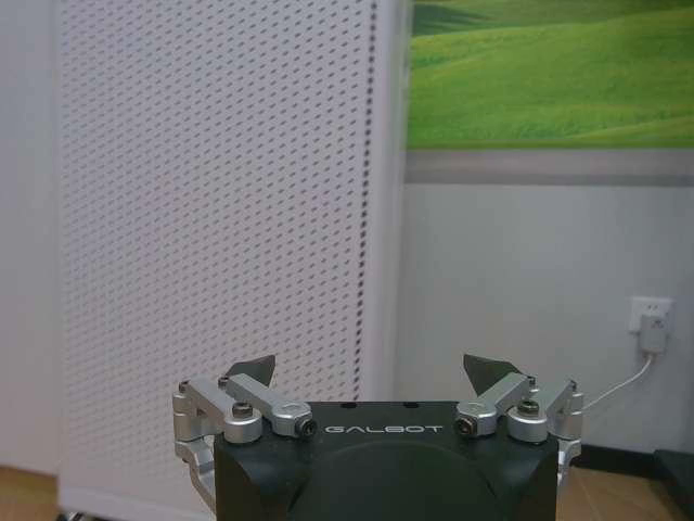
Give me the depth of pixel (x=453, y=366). 1107mm.
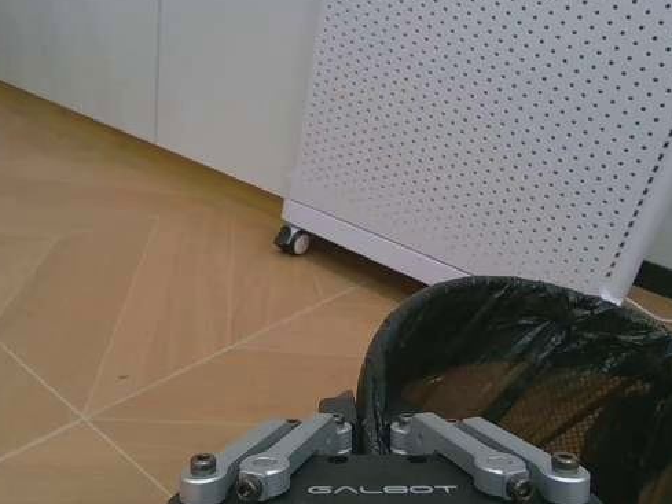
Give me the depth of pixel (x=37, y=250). 828mm.
